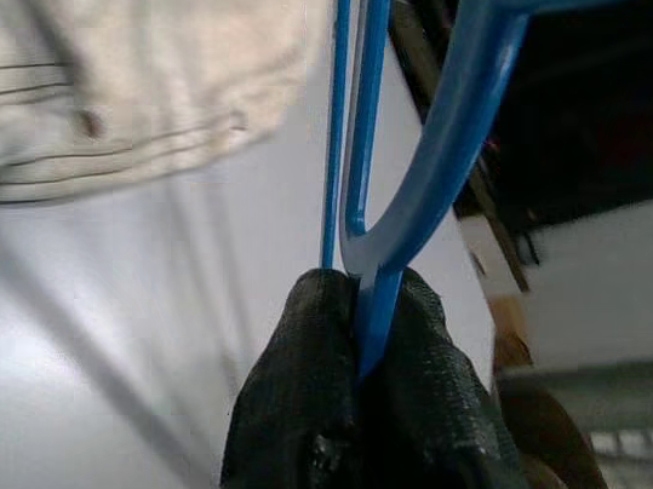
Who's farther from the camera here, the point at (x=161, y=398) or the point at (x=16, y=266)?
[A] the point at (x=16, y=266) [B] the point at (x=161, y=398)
[B] the point at (x=161, y=398)
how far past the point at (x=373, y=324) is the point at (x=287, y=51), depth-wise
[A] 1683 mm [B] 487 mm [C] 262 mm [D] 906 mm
[C] 262 mm
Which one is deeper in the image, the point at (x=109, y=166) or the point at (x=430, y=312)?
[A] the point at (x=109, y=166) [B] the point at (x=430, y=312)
[A] the point at (x=109, y=166)
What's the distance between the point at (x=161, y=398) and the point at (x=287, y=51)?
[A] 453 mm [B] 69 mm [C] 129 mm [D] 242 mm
[D] 242 mm
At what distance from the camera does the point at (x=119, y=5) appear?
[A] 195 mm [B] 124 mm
[A] 195 mm
